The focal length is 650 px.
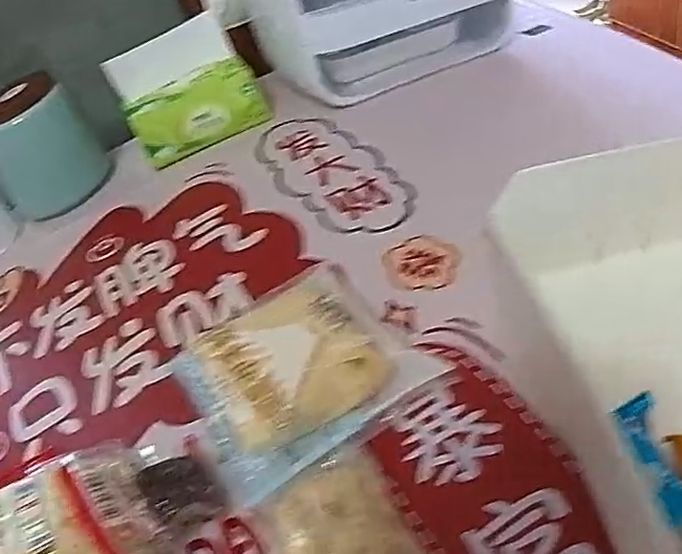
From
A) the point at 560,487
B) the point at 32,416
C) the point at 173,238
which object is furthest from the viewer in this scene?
the point at 173,238

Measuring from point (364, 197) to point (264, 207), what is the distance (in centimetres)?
8.5

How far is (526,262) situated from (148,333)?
0.27 metres

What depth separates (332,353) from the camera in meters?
0.36

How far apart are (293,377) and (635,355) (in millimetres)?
202

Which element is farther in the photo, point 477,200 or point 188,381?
point 477,200

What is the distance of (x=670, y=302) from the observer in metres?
0.38

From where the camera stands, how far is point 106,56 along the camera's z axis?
68.7cm

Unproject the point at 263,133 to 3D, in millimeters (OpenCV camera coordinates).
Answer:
(-77, -146, 638)

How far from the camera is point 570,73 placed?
61.8 cm

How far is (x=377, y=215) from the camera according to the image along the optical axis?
503mm

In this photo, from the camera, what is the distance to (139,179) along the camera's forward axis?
63.7 cm

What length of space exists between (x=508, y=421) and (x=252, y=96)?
429mm

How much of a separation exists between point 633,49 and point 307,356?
537mm

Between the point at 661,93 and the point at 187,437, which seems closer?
the point at 187,437

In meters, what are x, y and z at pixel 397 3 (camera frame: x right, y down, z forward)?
(0.049, -0.260, 0.569)

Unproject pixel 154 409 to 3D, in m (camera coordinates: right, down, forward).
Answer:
(-0.124, 0.084, 0.409)

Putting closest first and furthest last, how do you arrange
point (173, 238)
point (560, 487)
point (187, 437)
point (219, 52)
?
1. point (560, 487)
2. point (187, 437)
3. point (173, 238)
4. point (219, 52)

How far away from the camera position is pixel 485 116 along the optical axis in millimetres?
580

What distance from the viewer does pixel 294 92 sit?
691mm

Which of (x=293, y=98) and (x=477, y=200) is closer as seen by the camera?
(x=477, y=200)

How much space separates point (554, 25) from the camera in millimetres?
711

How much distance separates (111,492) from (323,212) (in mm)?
279
